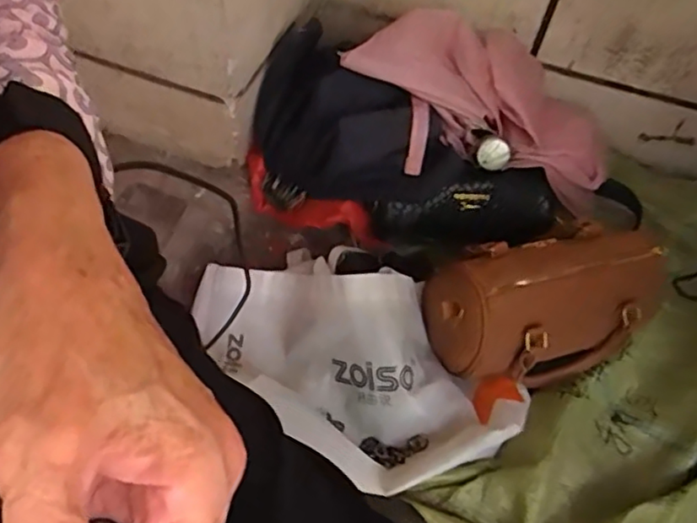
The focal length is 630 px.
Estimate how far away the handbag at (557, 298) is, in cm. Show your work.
Endpoints: (421, 311), (665, 281)
Physical span ≈ 26.7 cm
Span in pixels = √((665 - 421)² + (311 - 281)²) = 246 px
Depth = focal length × physical span / span in pixels = 630 × 26.7 / 246 = 68.4 cm
